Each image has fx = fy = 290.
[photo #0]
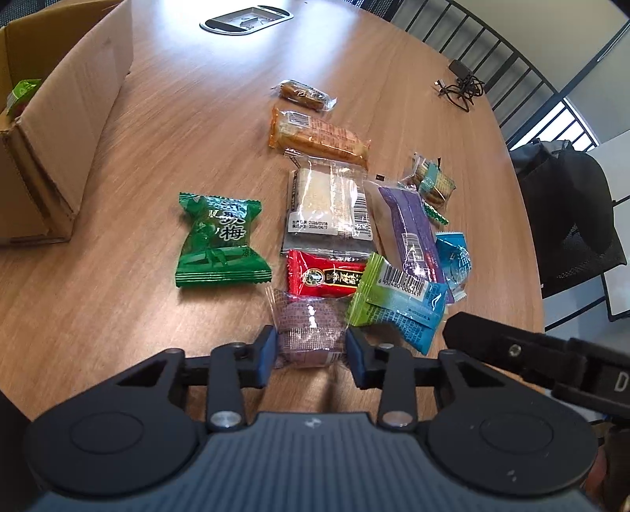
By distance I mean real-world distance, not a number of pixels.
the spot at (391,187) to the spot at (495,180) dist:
29.9 cm
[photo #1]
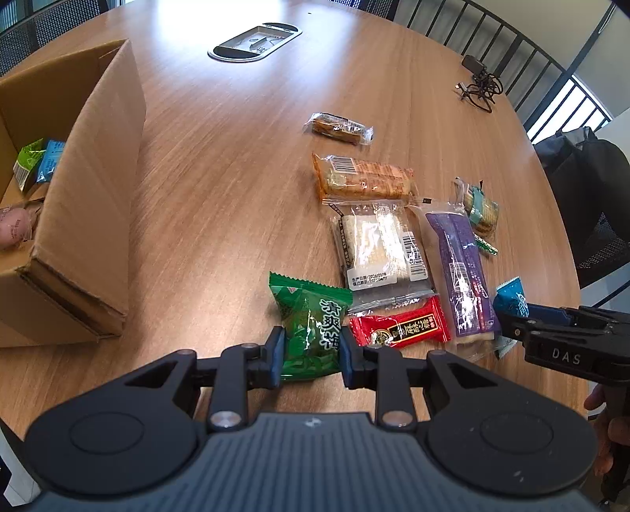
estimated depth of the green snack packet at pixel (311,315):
14.8 cm
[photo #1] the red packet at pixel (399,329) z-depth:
18.3 cm
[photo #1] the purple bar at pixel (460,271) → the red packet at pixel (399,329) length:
7.1 cm
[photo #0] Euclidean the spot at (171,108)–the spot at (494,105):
194.1 cm
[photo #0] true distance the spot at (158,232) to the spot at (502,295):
33.9 cm
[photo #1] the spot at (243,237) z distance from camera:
20.6 cm
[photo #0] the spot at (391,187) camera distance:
23.9 cm
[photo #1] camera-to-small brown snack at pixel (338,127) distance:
27.2 cm
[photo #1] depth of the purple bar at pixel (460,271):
20.6 cm
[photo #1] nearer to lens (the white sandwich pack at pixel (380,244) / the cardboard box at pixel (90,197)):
The cardboard box
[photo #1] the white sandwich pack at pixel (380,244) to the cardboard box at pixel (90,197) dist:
18.3 cm
